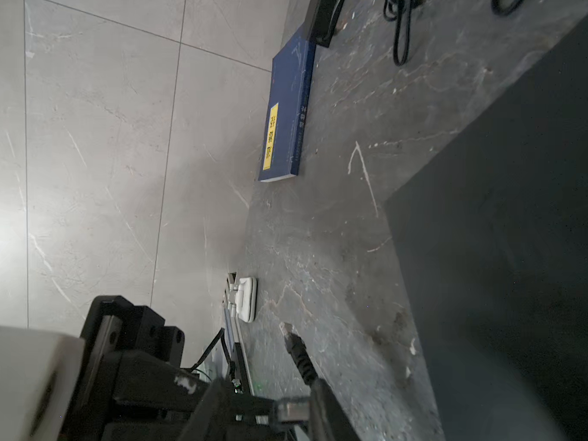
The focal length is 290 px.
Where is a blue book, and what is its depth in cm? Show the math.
Pixel: (293, 62)
Edges: (279, 179), (296, 31)
Apparent size = √((296 − 279)² + (179 − 31)²) = 149 px
True size ≈ 19.0 cm
Depth = focal length × true size / apparent size = 290 × 19.0 / 149 = 37.0 cm
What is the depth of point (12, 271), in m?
0.613
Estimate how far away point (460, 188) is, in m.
0.113
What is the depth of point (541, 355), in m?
0.082
